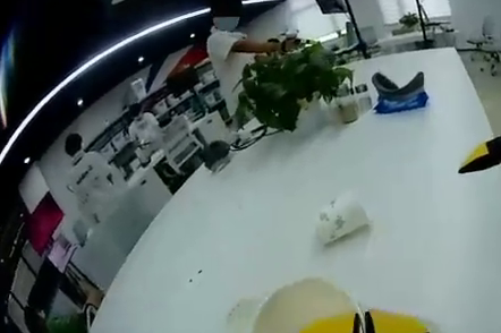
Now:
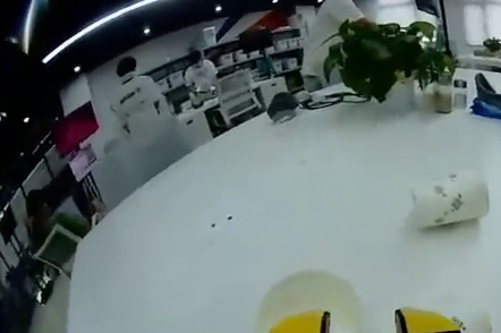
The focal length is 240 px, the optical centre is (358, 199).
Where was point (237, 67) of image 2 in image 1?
[172, 112]
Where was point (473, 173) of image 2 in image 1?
[350, 194]
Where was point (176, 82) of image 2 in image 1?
[119, 143]
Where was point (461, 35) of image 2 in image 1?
[378, 18]
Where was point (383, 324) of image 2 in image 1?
hidden
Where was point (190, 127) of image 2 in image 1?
[145, 186]
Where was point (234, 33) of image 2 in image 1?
[160, 79]
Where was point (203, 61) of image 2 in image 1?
[141, 113]
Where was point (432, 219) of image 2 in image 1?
[327, 237]
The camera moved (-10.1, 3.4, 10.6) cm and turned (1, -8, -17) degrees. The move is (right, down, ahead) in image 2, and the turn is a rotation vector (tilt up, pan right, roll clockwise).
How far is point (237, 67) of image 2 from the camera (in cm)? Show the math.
Same point in image 1: (172, 112)
Lens distortion: too large to triangulate
Depth by eye ≈ 409.4 cm
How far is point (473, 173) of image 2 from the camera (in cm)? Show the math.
Same point in image 1: (350, 194)
Lens distortion: too large to triangulate
Depth by eye ≈ 26.7 cm
